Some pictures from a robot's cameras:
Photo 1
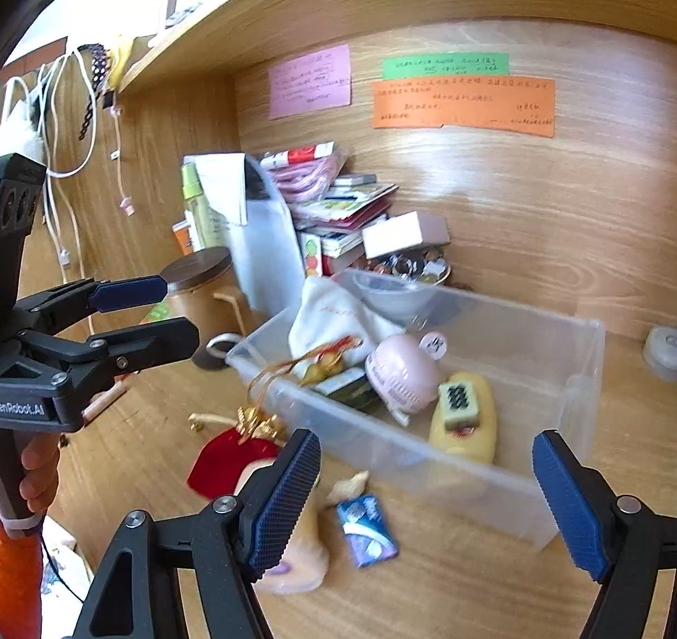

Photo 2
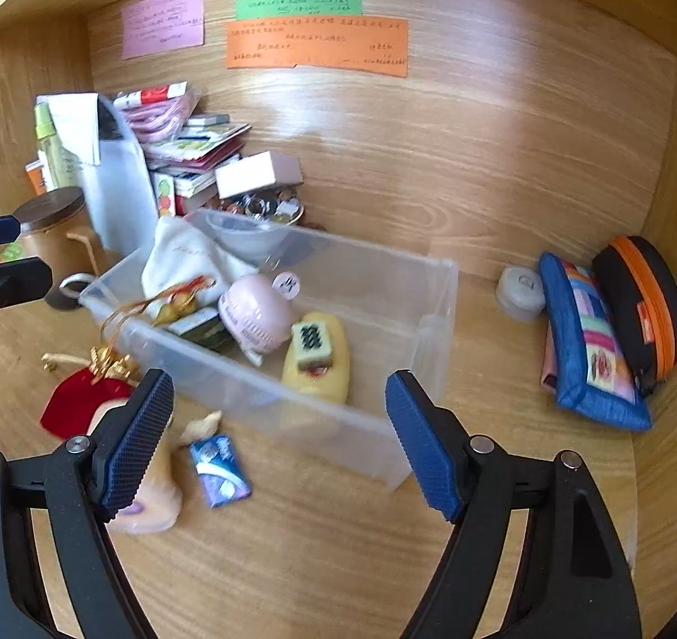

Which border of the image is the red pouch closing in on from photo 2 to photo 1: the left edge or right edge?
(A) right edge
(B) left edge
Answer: (A)
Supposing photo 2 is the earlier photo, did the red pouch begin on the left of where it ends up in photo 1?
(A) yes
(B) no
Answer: (A)
